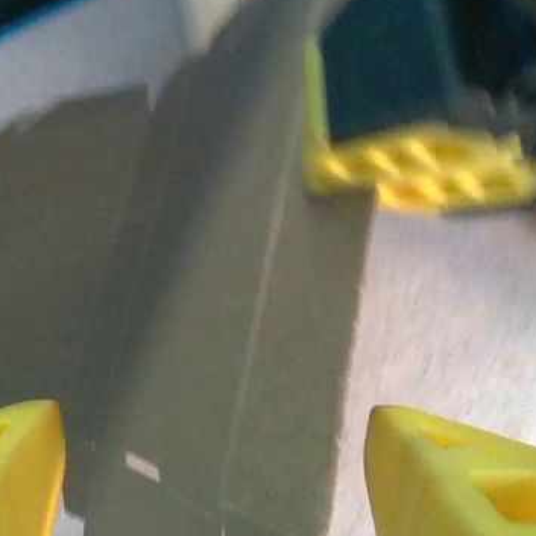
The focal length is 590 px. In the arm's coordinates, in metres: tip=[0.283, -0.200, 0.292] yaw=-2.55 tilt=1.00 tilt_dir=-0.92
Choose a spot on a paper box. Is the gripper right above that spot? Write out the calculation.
Paper box: pixel (220, 357)
Where the gripper would land: (236, 479)
Offset right in the picture ≈ -0.003 m
Offset up in the picture ≈ 0.032 m
Picture right, in the arm's axes = (cos(yaw), sin(yaw)) = (cos(-2.55), sin(-2.55)) = (-0.830, -0.558)
Picture up, in the arm's axes = (-sin(yaw), cos(yaw)) = (0.558, -0.830)
Move = offset right · picture right + offset up · picture up = -0.003 · (-0.830, -0.558) + 0.032 · (0.558, -0.830) = (0.020, -0.025) m
New position = tip + move = (0.283, -0.200) + (0.020, -0.025) = (0.303, -0.225) m
Length of the move = √(0.020² + (-0.025)²) = 0.032 m
Lined up (within 0.02 m)? 0.032 ≥ 0.02, so no
